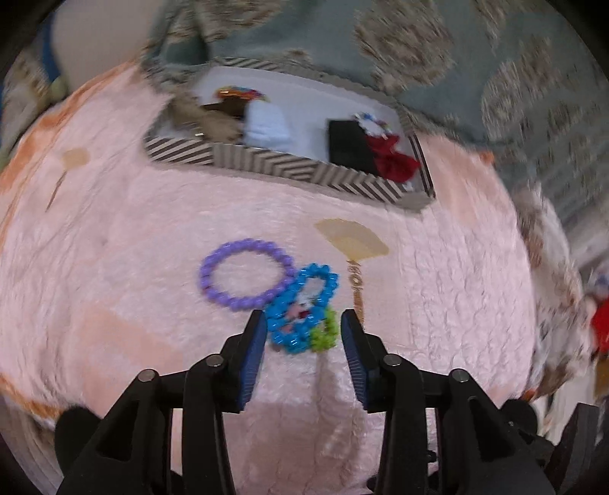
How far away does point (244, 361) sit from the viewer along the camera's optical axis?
7.7cm

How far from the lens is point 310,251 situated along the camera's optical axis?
0.20m

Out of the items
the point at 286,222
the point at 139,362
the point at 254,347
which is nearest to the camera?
the point at 254,347

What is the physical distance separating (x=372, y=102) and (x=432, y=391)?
419 millimetres

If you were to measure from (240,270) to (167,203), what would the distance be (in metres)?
0.10

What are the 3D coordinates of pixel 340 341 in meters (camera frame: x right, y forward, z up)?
(0.027, 0.170, -0.066)

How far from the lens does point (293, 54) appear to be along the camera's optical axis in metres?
0.28

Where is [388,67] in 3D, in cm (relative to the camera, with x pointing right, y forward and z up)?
(14.8, 29.8, 33.4)

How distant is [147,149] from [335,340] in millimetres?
257

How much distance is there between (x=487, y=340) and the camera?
204 millimetres

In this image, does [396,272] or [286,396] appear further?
[396,272]

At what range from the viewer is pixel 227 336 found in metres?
0.15

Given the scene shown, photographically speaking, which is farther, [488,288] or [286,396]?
[488,288]

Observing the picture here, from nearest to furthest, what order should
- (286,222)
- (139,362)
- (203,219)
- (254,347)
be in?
(254,347), (139,362), (203,219), (286,222)

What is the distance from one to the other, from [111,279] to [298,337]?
0.15m

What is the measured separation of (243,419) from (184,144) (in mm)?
236

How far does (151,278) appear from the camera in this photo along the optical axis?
151mm

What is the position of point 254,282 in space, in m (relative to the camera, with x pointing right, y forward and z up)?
(-0.039, 0.176, -0.021)

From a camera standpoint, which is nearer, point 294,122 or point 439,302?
point 439,302

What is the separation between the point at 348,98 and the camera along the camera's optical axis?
0.33 meters

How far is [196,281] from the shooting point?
16.2 centimetres

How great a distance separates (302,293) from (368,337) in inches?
3.48

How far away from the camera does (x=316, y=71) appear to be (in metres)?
0.29
